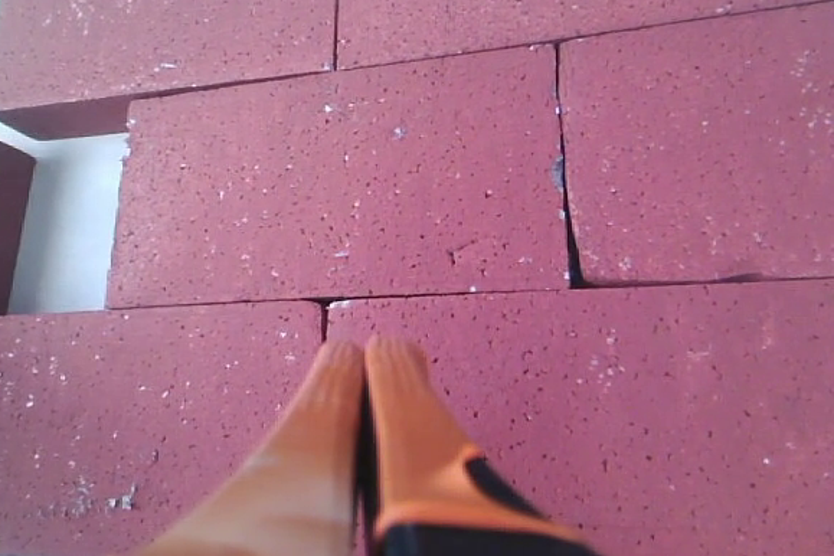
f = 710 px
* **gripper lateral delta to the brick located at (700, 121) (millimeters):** right: 144
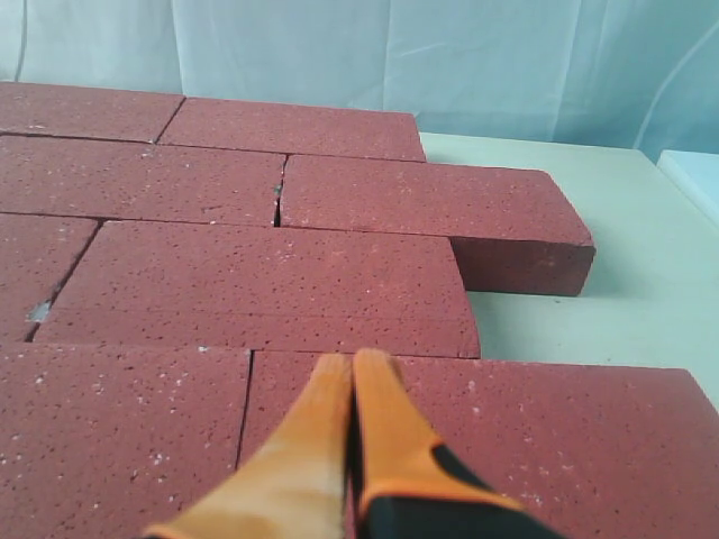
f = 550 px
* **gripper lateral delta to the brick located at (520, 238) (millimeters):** right: 122
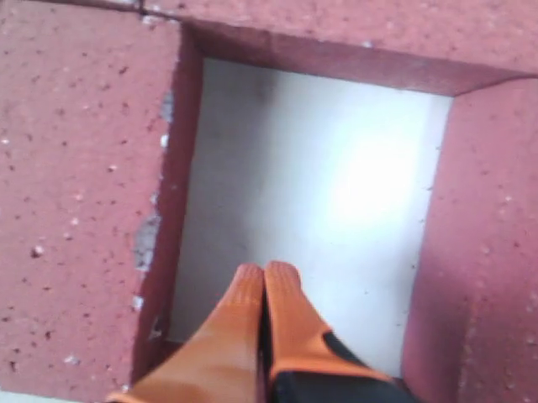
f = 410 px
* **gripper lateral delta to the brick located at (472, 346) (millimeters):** right: 61
